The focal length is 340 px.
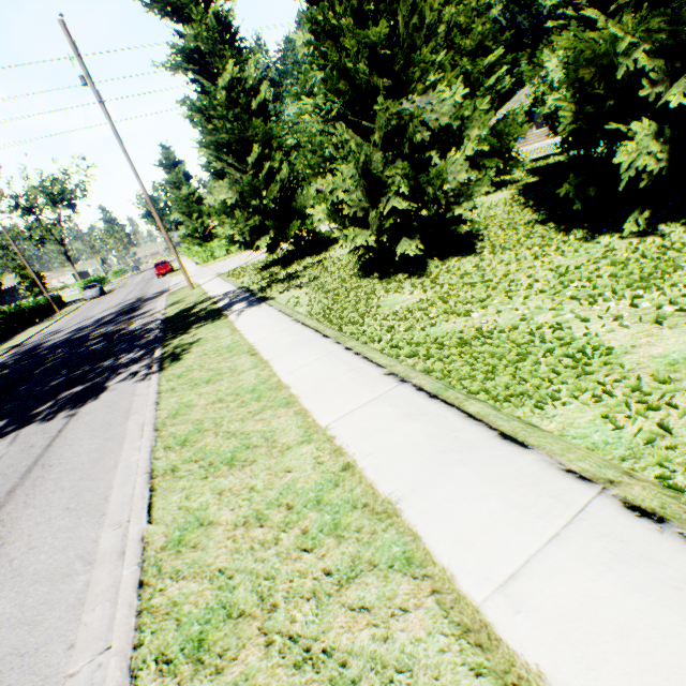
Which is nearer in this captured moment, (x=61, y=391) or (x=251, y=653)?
(x=251, y=653)

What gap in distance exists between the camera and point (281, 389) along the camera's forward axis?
4980 mm

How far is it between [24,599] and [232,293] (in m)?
11.8

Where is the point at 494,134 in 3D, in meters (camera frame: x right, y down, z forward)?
(7.21, -9.91, 16.31)

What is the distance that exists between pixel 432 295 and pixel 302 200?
35.8ft

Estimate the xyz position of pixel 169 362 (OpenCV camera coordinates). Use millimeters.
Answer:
(-3957, 453, 7840)

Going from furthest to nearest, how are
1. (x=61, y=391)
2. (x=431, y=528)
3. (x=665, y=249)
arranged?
(x=61, y=391), (x=665, y=249), (x=431, y=528)

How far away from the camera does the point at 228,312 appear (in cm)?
1081

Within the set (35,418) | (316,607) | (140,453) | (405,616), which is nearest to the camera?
(405,616)

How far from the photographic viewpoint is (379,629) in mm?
1954

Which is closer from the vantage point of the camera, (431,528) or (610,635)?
(610,635)

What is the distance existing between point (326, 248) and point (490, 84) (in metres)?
10.3

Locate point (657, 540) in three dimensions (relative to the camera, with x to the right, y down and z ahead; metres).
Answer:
(1.78, 1.12, 1.94)

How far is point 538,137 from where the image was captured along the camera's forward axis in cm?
3041

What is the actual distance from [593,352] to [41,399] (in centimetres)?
1160

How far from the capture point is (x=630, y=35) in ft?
15.2

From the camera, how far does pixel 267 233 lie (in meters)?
15.3

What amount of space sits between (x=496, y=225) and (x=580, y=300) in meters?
6.60

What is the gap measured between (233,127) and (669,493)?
54.6 feet

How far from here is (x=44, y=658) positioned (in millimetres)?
2525

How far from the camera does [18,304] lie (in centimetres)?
3088

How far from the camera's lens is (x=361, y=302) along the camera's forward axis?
25.5 ft

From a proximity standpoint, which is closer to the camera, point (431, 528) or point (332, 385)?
point (431, 528)
